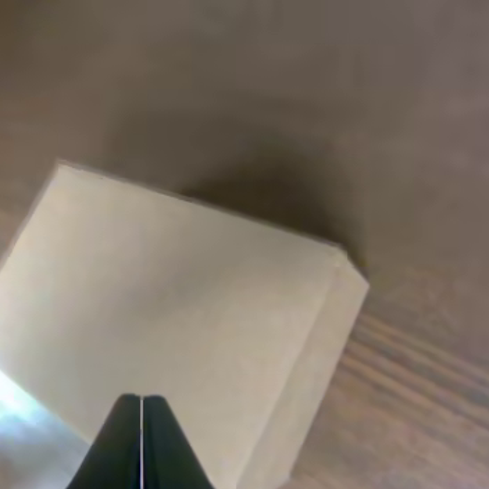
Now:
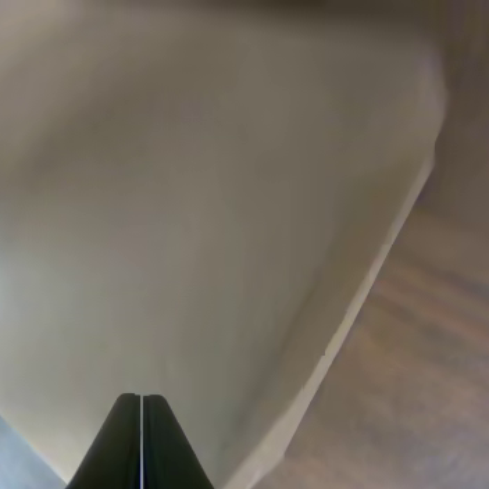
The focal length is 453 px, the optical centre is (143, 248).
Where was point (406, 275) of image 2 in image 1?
[361, 349]
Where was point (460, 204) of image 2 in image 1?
[390, 303]
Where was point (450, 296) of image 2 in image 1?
[389, 362]
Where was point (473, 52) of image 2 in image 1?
[391, 206]
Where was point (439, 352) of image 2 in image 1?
[384, 399]
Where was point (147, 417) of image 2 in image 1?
on the gripper
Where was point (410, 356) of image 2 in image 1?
[367, 403]
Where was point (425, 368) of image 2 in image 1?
[377, 411]
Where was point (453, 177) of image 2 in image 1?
[385, 285]
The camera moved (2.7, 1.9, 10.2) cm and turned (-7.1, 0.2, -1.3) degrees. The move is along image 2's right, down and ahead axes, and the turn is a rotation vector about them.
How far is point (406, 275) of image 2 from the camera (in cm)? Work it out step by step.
In image 1: (361, 349)
Lens distortion: small
With the camera's turn undone = (361, 349) rotated by (7.1, -0.2, 1.3) degrees = (353, 296)
Parallax in x = 353 − 406 = -53 px
Pixels from centre = 353 − 143 = 210 px
Depth = (focal length × move right − pixels from centre × move ahead) ÷ parallax = (453 × 2.7 − 210 × 10.2) ÷ (-53) = (1223.1 − 2142) ÷ (-53) = -918.9 ÷ (-53) = 17.3 cm
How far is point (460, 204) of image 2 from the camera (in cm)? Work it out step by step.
In image 1: (390, 303)
Lens distortion: small
With the camera's turn undone = (390, 303) rotated by (7.1, -0.2, 1.3) degrees = (385, 252)
Parallax in x = 385 − 460 = -75 px
Pixels from centre = 385 − 143 = 242 px
Depth = (focal length × move right − pixels from centre × move ahead) ÷ parallax = (453 × 2.7 − 242 × 10.2) ÷ (-75) = (1223.1 − 2468.4) ÷ (-75) = -1245.3 ÷ (-75) = 16.6 cm
